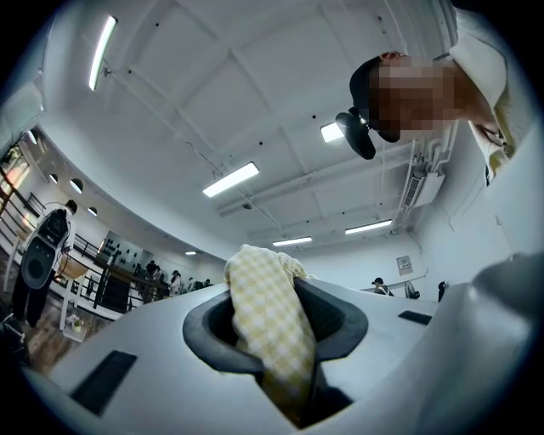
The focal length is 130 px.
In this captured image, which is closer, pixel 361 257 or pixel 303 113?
pixel 303 113

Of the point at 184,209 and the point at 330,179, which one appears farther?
the point at 184,209

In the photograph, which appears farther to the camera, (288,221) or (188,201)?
(288,221)

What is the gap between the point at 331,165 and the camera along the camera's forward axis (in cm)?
287.1

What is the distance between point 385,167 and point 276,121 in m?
2.68

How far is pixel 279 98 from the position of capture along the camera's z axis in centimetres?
192.9

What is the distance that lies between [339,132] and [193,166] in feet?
12.11

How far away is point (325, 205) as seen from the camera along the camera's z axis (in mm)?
3921

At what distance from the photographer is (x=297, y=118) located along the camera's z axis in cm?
220.3

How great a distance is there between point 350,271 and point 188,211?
6289mm

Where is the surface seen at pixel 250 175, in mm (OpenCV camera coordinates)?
(-381, -723, 2196)

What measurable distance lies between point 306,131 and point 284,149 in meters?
0.65

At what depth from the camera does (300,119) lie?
2.21m

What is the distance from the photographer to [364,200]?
3525 mm

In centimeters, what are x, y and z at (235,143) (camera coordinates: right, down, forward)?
(-85.9, -174.8, 277.7)

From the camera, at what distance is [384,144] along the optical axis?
209.8 centimetres

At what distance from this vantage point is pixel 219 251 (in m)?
4.32
